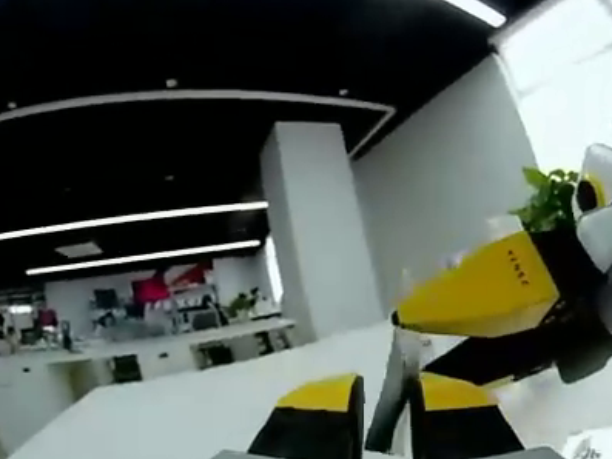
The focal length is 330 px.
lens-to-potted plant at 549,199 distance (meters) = 0.74
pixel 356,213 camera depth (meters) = 3.13
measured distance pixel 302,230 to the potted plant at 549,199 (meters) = 2.29
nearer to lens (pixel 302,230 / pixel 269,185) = pixel 302,230
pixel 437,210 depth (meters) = 3.06
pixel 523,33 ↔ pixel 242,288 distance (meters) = 4.97
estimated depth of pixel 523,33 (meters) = 1.86
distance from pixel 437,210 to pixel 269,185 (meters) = 1.75
